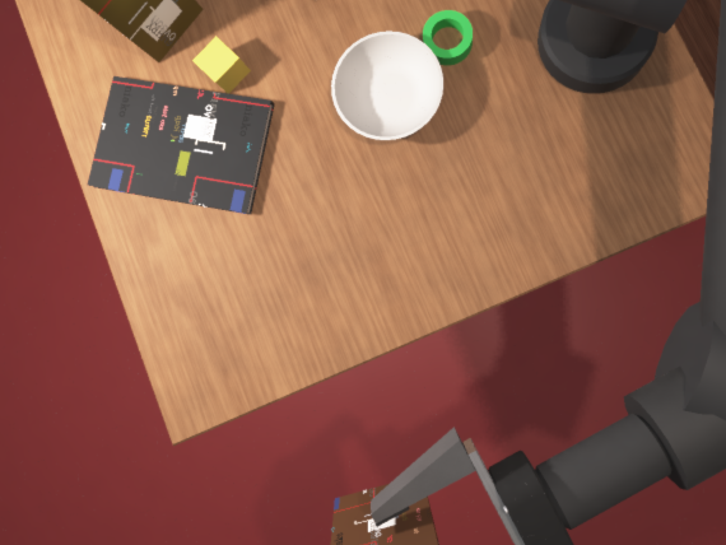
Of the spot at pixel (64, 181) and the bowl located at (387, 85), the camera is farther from the spot at pixel (64, 181).
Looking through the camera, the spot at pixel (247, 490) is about 133.2 cm away.
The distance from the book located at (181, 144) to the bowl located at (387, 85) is 21.7 cm.
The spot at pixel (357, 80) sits 60.8 cm from the camera.
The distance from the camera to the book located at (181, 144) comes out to 63.1 cm.
